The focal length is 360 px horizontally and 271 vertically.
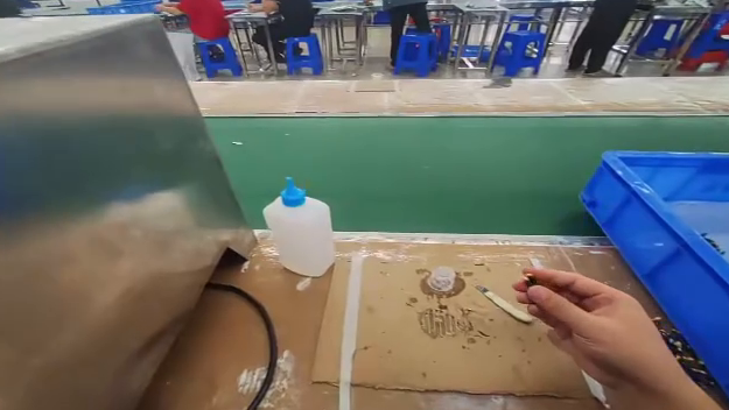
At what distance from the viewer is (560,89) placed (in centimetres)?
123.1

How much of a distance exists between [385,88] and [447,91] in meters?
0.204

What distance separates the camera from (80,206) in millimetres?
286

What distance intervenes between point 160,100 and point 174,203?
128 millimetres

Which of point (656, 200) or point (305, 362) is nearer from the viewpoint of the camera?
point (305, 362)

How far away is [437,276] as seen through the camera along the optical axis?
468mm

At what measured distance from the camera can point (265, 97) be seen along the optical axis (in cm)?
121.6

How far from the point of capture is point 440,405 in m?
0.368

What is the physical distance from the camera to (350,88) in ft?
4.085

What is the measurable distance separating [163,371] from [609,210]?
662 millimetres

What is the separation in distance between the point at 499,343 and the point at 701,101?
127.9 cm

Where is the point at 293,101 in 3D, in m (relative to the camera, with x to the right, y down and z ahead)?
(-0.227, -0.436, 1.152)

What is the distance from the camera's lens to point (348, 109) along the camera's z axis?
1066 millimetres

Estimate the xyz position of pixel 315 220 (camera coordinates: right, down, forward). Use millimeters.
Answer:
(-60, 25, 439)

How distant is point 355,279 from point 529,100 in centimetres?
100.4

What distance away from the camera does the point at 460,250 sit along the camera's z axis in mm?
556

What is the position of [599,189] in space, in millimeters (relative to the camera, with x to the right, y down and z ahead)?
(372, -33, 587)

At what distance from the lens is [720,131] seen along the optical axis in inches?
35.45

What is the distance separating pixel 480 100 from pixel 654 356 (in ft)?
3.324
